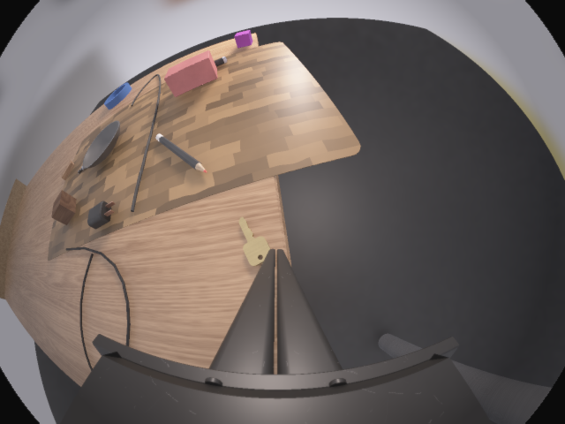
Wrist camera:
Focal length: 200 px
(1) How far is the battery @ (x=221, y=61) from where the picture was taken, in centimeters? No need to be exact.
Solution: Somewhere near 30 cm.
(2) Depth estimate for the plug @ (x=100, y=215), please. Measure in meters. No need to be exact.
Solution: 0.18 m from the camera.
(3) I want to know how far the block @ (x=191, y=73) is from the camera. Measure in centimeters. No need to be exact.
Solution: Approximately 26 cm.
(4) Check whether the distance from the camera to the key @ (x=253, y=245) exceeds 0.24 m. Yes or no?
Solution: No
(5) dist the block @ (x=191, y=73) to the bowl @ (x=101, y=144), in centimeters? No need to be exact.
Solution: Around 24 cm, point to point.
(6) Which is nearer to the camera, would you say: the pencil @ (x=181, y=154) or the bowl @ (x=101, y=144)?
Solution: The nearer one is the pencil.
